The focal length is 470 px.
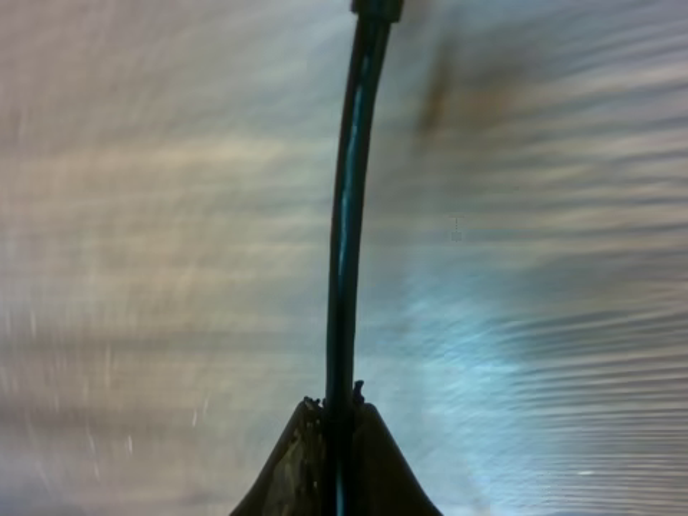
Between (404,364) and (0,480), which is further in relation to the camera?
(0,480)

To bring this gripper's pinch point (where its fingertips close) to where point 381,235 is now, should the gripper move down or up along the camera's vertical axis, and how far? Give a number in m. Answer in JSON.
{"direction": "up", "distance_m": 0.042}

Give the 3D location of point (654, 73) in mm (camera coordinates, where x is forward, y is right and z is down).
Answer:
(120, 82, -48)

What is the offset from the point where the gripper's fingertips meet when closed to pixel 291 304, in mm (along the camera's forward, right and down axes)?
(77, -20, -17)

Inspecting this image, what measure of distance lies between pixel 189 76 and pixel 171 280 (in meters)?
0.075

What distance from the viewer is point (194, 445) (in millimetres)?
212

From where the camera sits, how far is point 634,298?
0.145 metres

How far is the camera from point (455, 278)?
0.154 metres

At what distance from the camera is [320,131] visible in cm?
14.4

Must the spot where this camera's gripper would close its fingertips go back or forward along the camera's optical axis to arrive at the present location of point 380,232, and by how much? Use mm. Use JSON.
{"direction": "forward", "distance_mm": 58}

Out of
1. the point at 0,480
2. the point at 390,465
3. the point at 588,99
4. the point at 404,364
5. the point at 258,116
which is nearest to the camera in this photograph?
the point at 390,465

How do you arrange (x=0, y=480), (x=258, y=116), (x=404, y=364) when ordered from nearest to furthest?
(x=258, y=116)
(x=404, y=364)
(x=0, y=480)

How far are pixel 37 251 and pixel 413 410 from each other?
162 mm

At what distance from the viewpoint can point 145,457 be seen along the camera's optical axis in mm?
223

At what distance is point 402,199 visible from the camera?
0.484ft

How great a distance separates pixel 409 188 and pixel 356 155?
0.191 ft

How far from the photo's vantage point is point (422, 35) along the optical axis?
0.128m

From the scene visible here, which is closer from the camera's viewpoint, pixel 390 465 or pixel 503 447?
pixel 390 465

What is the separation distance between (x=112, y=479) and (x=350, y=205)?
223 millimetres

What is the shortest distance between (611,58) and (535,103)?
21 mm

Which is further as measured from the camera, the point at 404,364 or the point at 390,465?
the point at 404,364

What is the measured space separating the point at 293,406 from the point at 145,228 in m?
0.091

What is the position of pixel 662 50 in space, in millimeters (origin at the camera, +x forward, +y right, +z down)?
(118, 82, -54)

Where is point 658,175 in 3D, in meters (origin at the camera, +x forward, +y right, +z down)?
(0.130, 0.089, -0.023)

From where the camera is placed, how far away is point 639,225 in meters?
0.136

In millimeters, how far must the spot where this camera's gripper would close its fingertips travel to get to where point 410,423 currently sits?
96

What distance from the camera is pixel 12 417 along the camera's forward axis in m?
0.233
